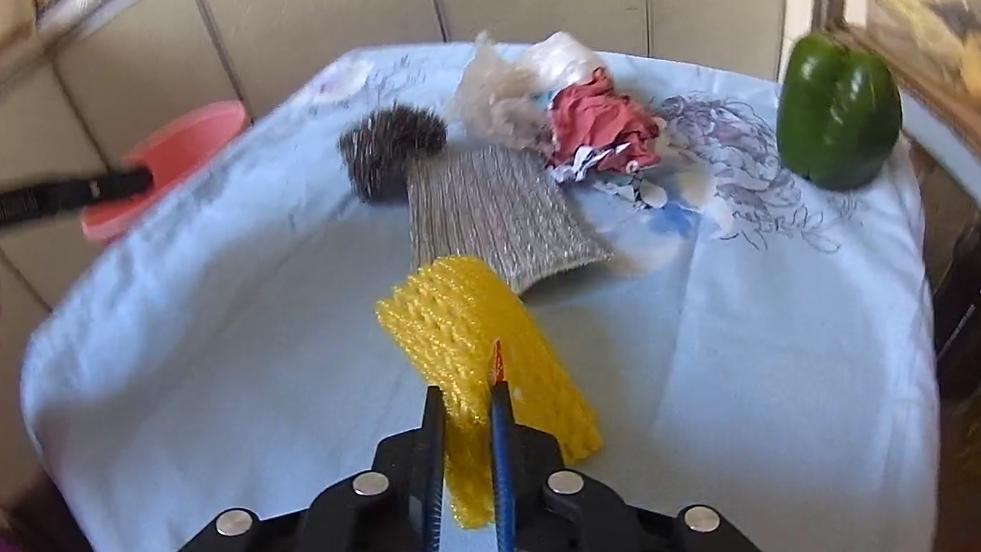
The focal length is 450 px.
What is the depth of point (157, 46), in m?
0.592
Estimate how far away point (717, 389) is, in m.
0.139
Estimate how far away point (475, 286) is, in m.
0.134
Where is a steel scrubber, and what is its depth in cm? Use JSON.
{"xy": [391, 149], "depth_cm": 23.8}
